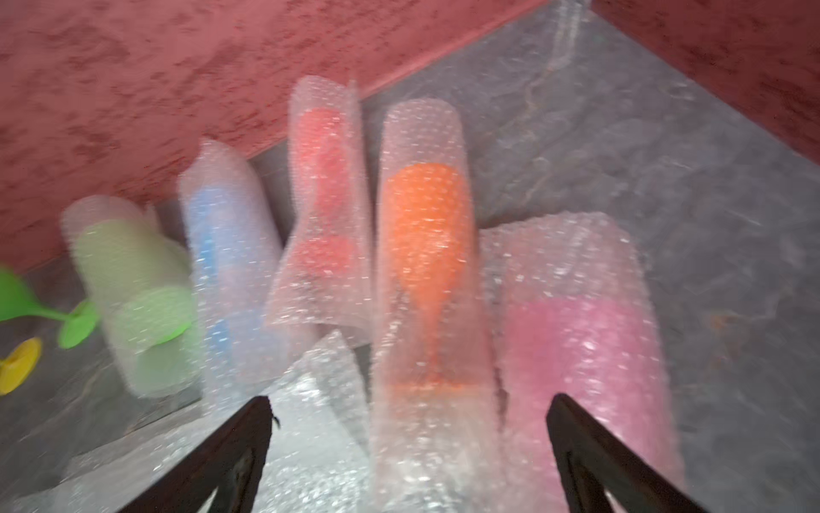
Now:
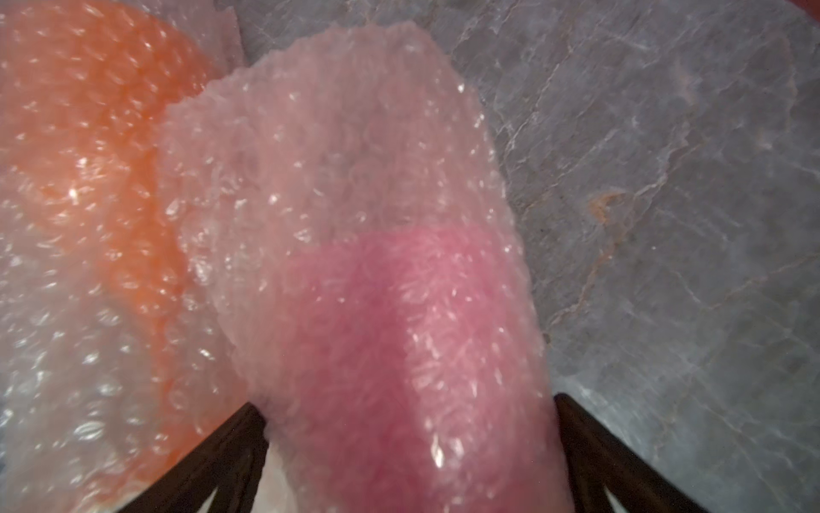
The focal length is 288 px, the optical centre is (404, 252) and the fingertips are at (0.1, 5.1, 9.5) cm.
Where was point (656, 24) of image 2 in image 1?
[768, 210]
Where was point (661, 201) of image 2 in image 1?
[771, 329]
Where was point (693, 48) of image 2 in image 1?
[799, 231]
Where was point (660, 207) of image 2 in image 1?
[770, 332]
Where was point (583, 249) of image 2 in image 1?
[702, 347]
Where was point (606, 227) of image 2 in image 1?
[722, 337]
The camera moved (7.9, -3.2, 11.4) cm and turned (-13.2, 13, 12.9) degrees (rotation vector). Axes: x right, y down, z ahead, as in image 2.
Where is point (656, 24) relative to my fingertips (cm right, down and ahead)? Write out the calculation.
In image 1: (768, 210)
Lens distortion: small, but non-square pixels can throw off triangulation
Depth ≈ 16.0 cm
Right of the camera ≈ 14.1 cm
Down from the camera ≈ -11.8 cm
From the fingertips = (right, down, depth) − fingertips = (14.1, -11.8, 16.0) − (0.1, 5.1, 9.5) = (14.0, -16.9, 6.5) cm
Would closing now pinch that exact spot? no
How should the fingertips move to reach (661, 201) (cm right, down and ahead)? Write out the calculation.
In image 1: (771, 329)
Lens distortion: small
With the camera's turn undone = (771, 329) rotated by (13.2, -13, -12.9) degrees = (635, 193)
Parallax in x = 635 − 661 = -26 px
Pixels from centre = 635 − 404 = 231 px
Depth = (focal length × move right − pixels from centre × move ahead) / parallax = (288 × 7.9 − 231 × 11.4) / (-26) = (2275.2 − 2633.4) / (-26) = -358.2 / (-26) = 13.8 cm
Right of the camera ≈ 12.4 cm
Down from the camera ≈ -2.2 cm
From the fingertips = (right, down, depth) − fingertips = (12.4, -2.2, 13.8) − (0.1, 5.1, 9.5) = (12.3, -7.3, 4.3) cm
Would closing now pinch that exact spot? no
